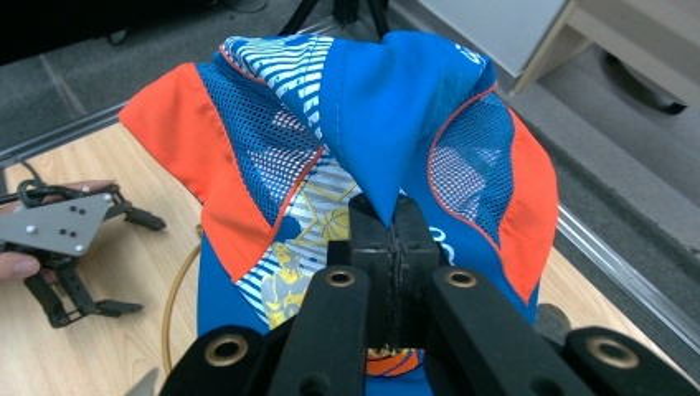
Query: distance from camera to pixel (141, 47)? Report lengths in meters. A rough figure will do. Tell me briefly.
Result: That's 1.4 m.
Query: So how far is pixel (527, 269) from pixel (697, 187)? Report lengths in meters. A rough figure will do. Tell me briefly.
Result: About 1.7 m, straight-line.
Query: dist pixel (631, 124) to pixel (141, 47)? Report lengths in meters. A rough figure will do. Tell me briefly.
Result: It's about 2.0 m.
Query: Depth of pixel (570, 183) from the viewer? Report lengths in meters. A rough figure will do. Tell me briefly.
Result: Estimated at 1.3 m.
Query: Depth comparison between pixel (527, 269) and pixel (697, 187): which is farther? Tell me briefly.
Result: Looks like pixel (697, 187).
Query: Can you tell if pixel (245, 192) is more than 0.056 m away from the camera?
Result: Yes
Query: Camera-to-pixel (631, 124) range? Report lengths in meters. A rough figure will do. Tell me briefly.
Result: Somewhere near 1.4 m.
